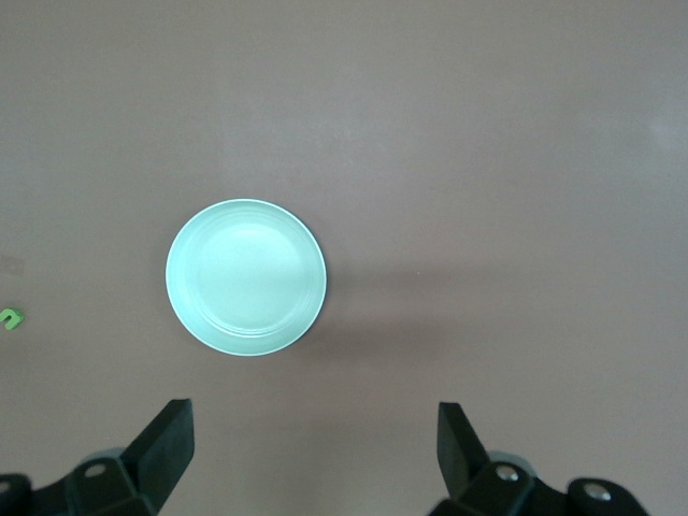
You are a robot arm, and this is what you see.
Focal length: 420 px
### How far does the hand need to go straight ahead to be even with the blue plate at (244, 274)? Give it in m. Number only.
0.372

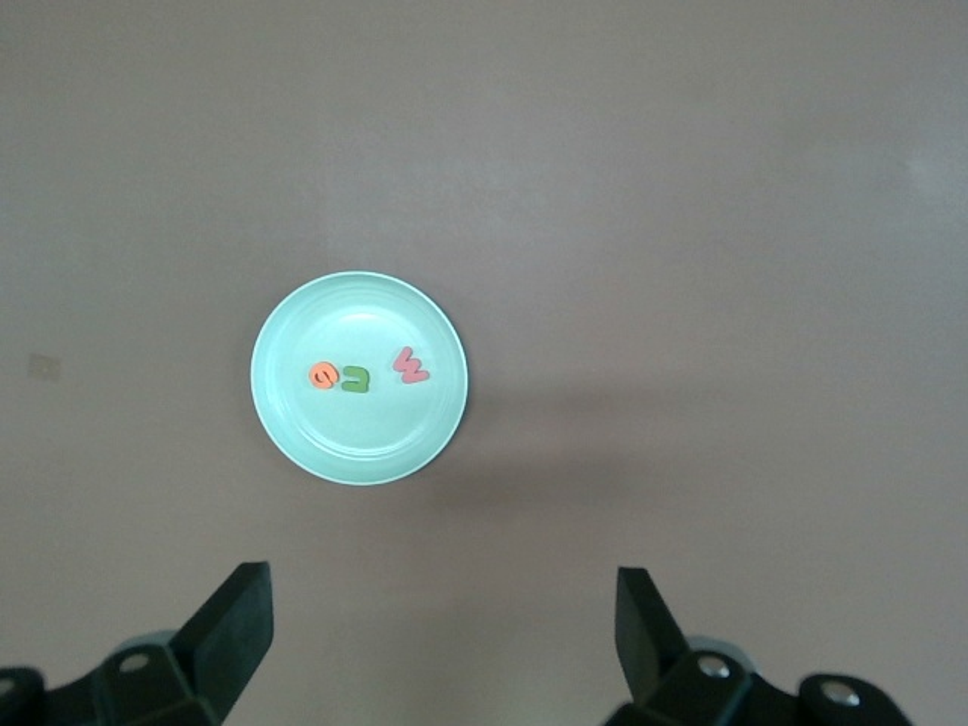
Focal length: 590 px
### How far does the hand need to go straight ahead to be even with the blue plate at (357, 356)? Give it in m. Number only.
0.393

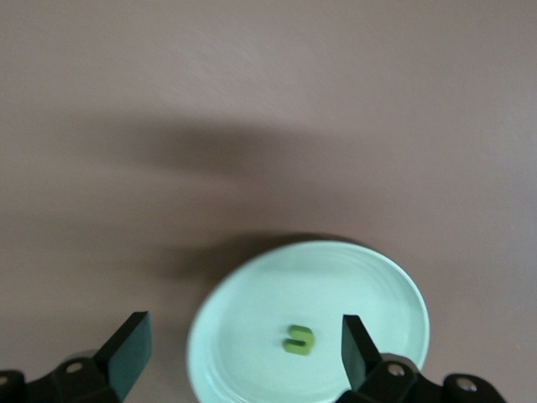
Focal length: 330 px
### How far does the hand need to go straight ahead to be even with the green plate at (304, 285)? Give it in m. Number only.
0.100

